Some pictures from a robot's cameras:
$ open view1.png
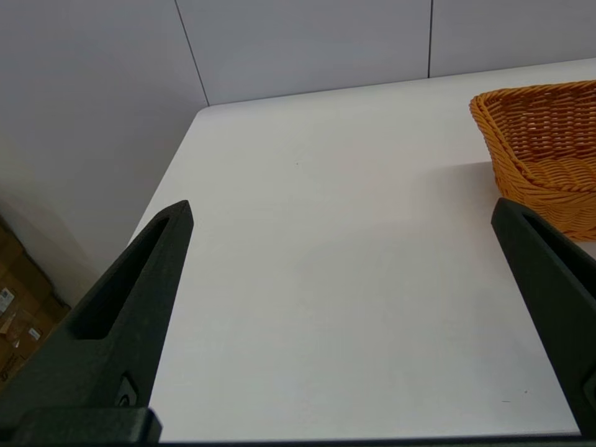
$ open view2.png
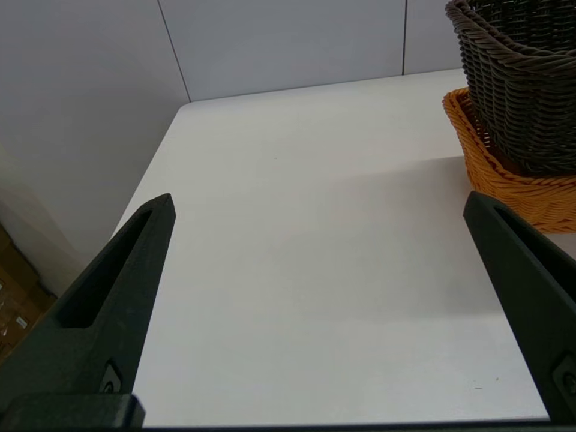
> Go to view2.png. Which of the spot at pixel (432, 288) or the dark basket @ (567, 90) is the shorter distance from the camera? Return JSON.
{"result": "dark basket @ (567, 90)"}
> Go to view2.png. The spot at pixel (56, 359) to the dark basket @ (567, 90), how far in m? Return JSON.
{"result_m": 0.32}
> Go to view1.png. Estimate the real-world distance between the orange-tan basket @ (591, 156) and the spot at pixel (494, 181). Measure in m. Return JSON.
{"result_m": 0.11}
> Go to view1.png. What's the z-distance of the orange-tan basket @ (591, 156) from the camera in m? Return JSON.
{"result_m": 0.44}
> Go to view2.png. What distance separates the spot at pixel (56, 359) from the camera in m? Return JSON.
{"result_m": 0.07}
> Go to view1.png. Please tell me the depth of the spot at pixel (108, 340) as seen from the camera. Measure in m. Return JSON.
{"result_m": 0.07}
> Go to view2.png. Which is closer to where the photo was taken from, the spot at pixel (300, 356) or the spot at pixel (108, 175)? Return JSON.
{"result": "spot at pixel (300, 356)"}
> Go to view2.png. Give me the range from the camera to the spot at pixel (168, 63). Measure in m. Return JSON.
{"result_m": 0.71}
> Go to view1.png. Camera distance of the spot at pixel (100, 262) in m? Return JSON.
{"result_m": 1.05}
